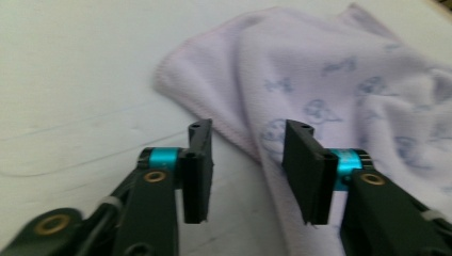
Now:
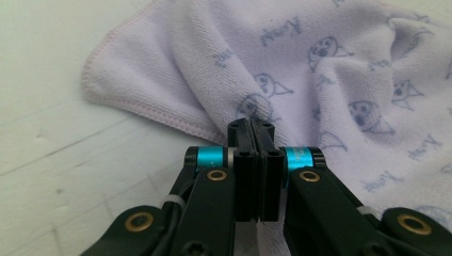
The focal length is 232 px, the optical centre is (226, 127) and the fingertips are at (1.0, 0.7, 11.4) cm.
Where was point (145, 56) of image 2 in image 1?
[212, 65]
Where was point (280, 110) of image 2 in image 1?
[331, 135]
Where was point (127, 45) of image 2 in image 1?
[199, 53]
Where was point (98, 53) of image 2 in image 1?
[175, 54]
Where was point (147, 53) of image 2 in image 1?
[214, 64]
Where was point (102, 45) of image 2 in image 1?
[180, 48]
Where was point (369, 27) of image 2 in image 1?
[412, 73]
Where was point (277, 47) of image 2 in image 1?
[331, 79]
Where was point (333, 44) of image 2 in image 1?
[379, 83]
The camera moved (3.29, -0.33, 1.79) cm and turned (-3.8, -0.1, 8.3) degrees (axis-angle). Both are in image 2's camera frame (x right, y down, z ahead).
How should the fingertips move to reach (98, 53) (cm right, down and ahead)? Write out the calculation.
Match in image 1: (175, 54)
Lens distortion: small
With the camera's turn undone = (175, 54) rotated by (3.8, 0.1, -8.3) degrees = (163, 45)
Shift in x = 163 - 98 = 65 px
Pixels from centre = 163 - 226 = -63 px
Depth = (focal length * move right - pixels from centre * move ahead) / shift = (232 * 3.29 - (-63) * 1.79) / 65 = (763.28 - (-112.77)) / 65 = 876.05 / 65 = 13.5 cm
Right of the camera = (x - centre x) * depth / focal length = (98 - 226) * 13.5 / 232 = -7.4 cm
Down from the camera = (y - centre y) * depth / focal length = (53 - 127) * 13.5 / 232 = -4.3 cm
From the fingertips = (right, down, depth) - fingertips = (-7.4, -4.3, 13.5) - (1.0, 0.7, 11.4) = (-8.4, -5.0, 2.1) cm
Between the fingers? no
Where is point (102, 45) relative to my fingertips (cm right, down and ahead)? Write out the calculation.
Match in image 1: (180, 48)
Lens distortion: small
With the camera's turn undone = (180, 48) rotated by (3.8, 0.1, -8.3) degrees = (167, 38)
Shift in x = 167 - 102 = 65 px
Pixels from centre = 167 - 226 = -59 px
Depth = (focal length * move right - pixels from centre * move ahead) / shift = (232 * 3.29 - (-59) * 1.79) / 65 = (763.28 - (-105.61)) / 65 = 868.89 / 65 = 13.4 cm
Right of the camera = (x - centre x) * depth / focal length = (102 - 226) * 13.4 / 232 = -7.2 cm
Down from the camera = (y - centre y) * depth / focal length = (45 - 127) * 13.4 / 232 = -4.7 cm
From the fingertips = (right, down, depth) - fingertips = (-7.2, -4.7, 13.4) - (1.0, 0.7, 11.4) = (-8.2, -5.4, 2.0) cm
Between the fingers? no
